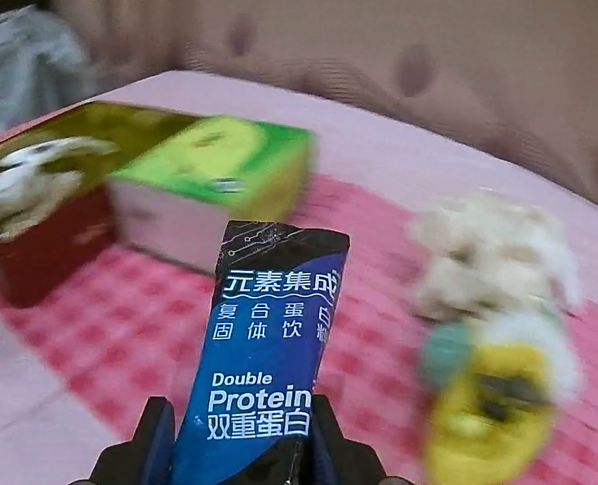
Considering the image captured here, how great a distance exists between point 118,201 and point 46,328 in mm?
98

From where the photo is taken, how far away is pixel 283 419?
10.6 cm

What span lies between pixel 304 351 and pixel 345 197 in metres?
0.274

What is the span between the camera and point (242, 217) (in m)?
0.250

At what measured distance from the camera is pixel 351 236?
1.094 feet

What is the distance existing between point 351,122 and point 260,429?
49.2 centimetres

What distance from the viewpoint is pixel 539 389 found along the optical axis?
0.163m

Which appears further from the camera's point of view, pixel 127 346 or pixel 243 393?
pixel 127 346

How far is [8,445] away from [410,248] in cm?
30.2

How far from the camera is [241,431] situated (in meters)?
0.103

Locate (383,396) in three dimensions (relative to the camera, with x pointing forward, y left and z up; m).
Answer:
(0.218, -0.047, -0.081)

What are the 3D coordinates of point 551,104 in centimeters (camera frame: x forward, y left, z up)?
(43.8, -30.6, 17.2)

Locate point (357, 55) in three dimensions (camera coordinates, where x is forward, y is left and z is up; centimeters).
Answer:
(55.9, -8.7, 26.1)

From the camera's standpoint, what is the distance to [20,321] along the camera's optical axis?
0.230m

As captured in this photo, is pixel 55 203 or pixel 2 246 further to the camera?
pixel 55 203

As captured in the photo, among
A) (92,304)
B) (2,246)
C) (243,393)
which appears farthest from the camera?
(92,304)

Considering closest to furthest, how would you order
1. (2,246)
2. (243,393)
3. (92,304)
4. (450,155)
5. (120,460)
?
(120,460) < (243,393) < (2,246) < (92,304) < (450,155)

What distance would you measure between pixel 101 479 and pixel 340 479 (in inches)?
1.96

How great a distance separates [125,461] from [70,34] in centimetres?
107.0

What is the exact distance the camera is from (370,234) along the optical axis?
34.0cm

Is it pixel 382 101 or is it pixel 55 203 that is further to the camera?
pixel 382 101

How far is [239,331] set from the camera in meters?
0.127

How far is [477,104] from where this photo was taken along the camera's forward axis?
0.496 m
